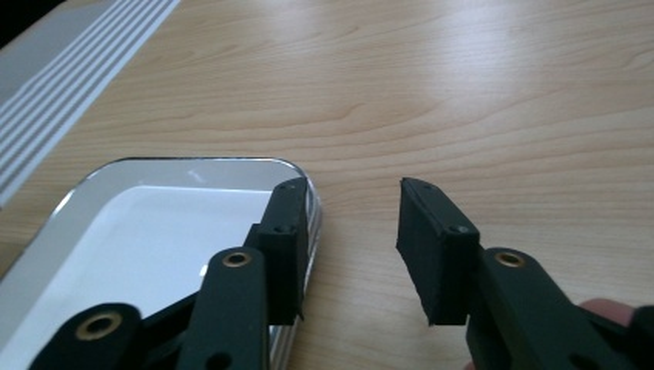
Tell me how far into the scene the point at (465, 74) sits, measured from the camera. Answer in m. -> 0.209
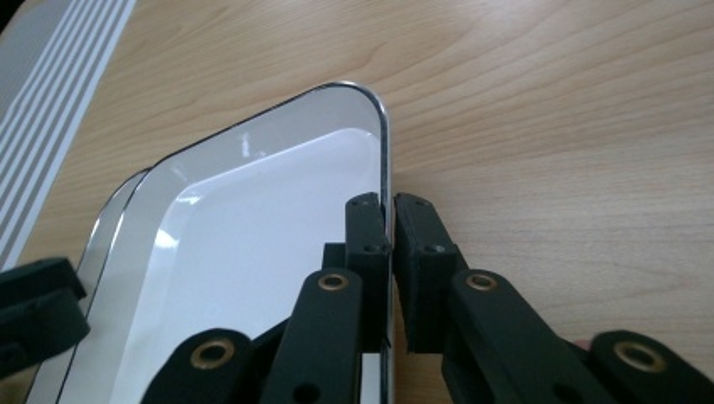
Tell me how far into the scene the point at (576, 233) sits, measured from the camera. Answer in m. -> 0.123
